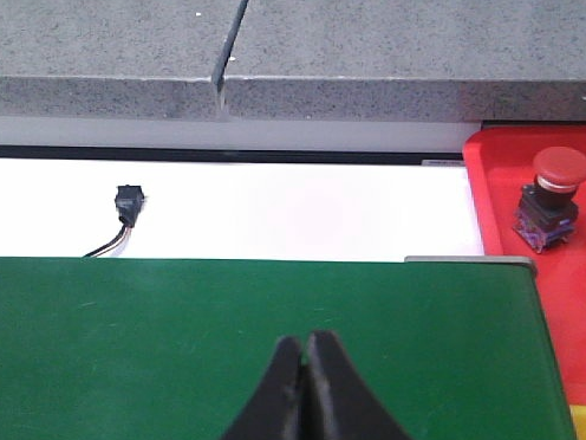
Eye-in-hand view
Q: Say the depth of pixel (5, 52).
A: approx. 50.9 centimeters
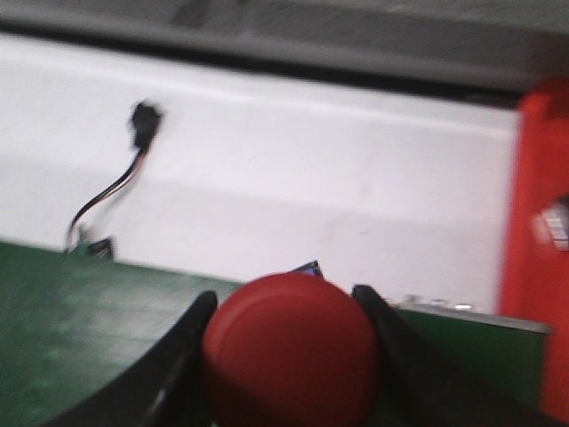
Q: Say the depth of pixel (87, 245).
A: approx. 33.6 centimeters
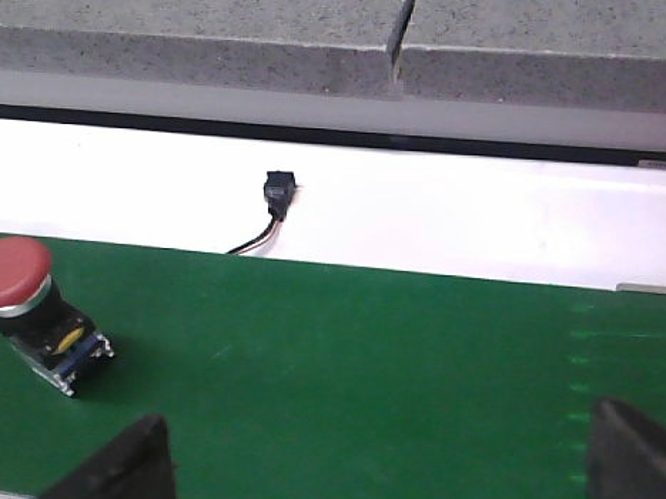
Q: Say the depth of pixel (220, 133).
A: approx. 57.6 centimeters
